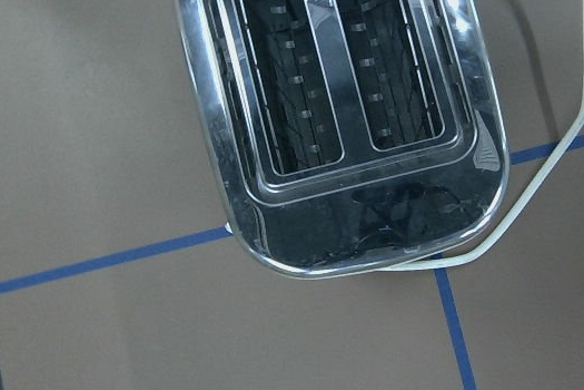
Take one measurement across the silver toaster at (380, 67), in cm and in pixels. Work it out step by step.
True span: about 15.2 cm
Opposite edges: (199, 108), (483, 45)
Apparent span = sqrt((483 - 199)^2 + (108 - 45)^2) = 291 px
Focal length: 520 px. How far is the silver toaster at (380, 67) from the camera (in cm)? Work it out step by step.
Distance = focal length * true span / apparent span = 520 * 15.2 / 291 = 27.2 cm
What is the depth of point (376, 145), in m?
0.269
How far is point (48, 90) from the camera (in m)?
0.478
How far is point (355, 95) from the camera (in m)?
0.267
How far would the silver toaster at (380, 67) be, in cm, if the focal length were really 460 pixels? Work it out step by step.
Distance = focal length * true span / apparent span = 460 * 15.2 / 291 = 24.0 cm
